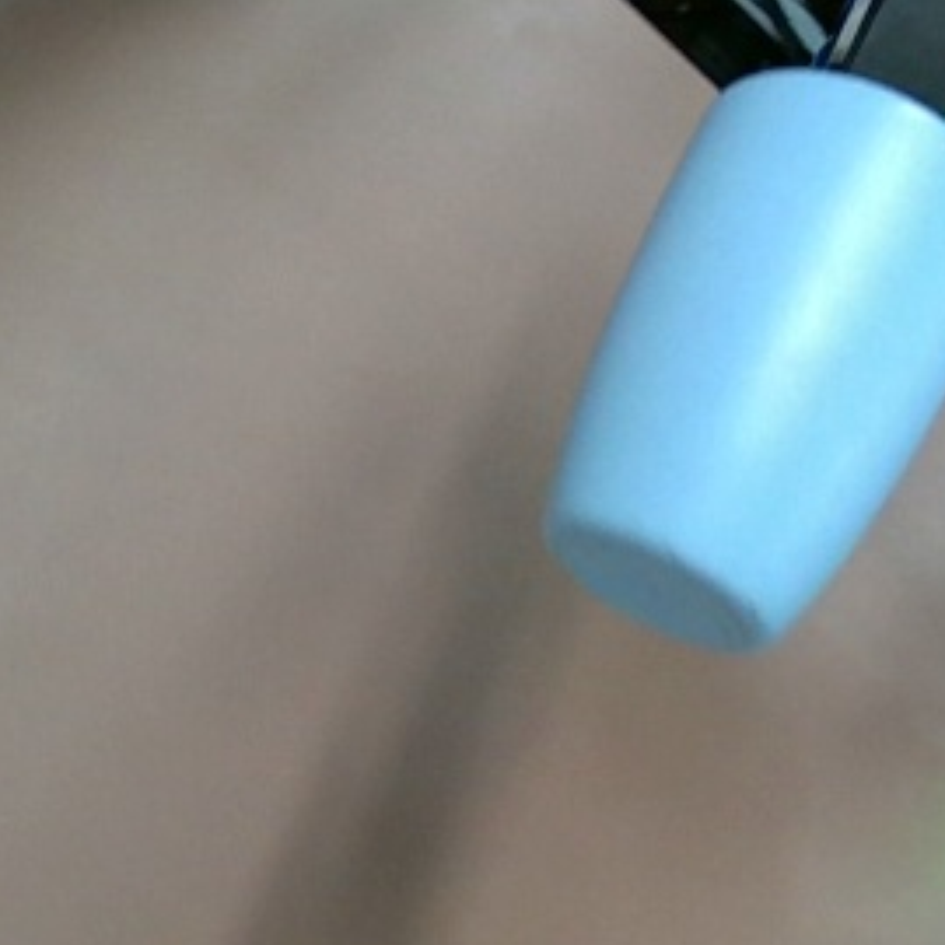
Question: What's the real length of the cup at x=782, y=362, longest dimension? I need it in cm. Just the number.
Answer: 12.7

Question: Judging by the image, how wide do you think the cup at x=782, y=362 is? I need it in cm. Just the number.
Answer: 7.3

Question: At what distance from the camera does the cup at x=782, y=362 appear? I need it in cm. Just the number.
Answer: 27.7

